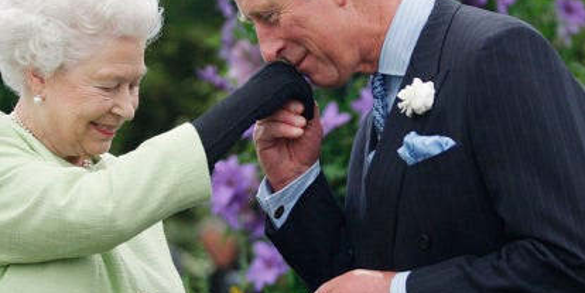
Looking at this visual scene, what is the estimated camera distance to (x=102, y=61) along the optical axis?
15.5 ft

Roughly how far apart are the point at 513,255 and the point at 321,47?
89 cm

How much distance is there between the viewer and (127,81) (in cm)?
481

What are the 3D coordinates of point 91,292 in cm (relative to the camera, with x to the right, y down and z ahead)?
(-37, 27, 470)

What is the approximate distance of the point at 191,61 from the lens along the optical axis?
28.6 meters

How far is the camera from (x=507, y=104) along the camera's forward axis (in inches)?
173

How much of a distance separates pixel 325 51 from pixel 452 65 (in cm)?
50

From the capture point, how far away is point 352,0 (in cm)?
500

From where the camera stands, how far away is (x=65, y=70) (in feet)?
15.5

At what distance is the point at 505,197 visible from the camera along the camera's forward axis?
4.36 metres

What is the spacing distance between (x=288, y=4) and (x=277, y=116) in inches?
9.2

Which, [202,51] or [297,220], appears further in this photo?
[202,51]

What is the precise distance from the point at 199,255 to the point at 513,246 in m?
4.76

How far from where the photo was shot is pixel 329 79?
17.0 ft

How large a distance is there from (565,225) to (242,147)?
5.18 metres

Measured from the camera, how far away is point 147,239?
209 inches

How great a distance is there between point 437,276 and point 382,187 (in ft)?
1.20

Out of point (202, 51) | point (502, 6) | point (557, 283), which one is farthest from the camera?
point (202, 51)

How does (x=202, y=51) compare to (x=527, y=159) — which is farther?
(x=202, y=51)

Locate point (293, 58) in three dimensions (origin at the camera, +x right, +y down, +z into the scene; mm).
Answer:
(1, -178, 5144)

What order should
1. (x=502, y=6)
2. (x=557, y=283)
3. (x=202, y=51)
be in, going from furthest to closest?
1. (x=202, y=51)
2. (x=502, y=6)
3. (x=557, y=283)

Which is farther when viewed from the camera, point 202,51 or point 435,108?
point 202,51

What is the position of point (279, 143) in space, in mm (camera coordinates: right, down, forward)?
(-29, -6, 5407)
